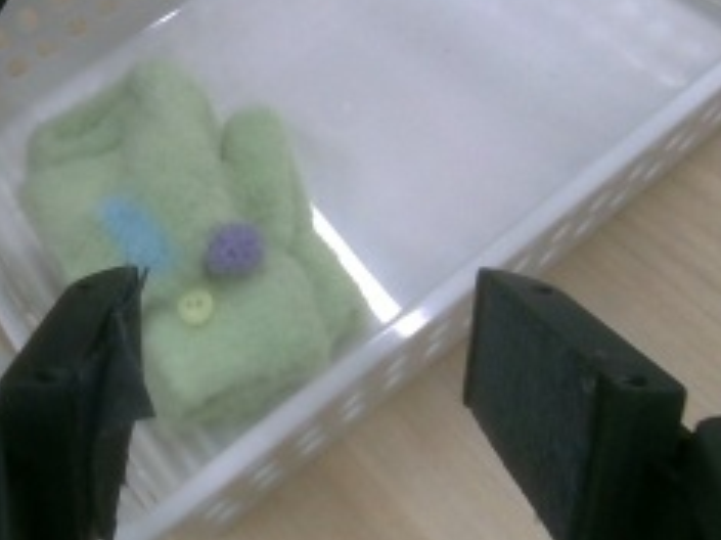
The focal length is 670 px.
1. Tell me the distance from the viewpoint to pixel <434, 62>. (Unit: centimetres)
27.0
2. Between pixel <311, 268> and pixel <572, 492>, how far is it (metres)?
0.146
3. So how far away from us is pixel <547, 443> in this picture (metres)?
0.084
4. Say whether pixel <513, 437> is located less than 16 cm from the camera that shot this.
Yep
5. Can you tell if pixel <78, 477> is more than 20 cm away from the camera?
Nope
